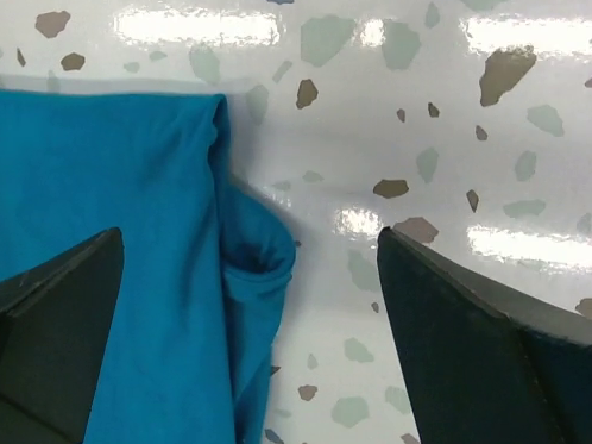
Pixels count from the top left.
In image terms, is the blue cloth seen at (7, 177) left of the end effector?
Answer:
yes
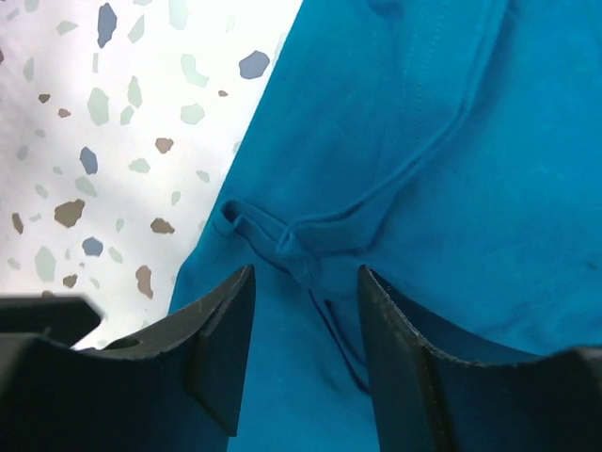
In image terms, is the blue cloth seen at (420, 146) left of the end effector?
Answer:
no
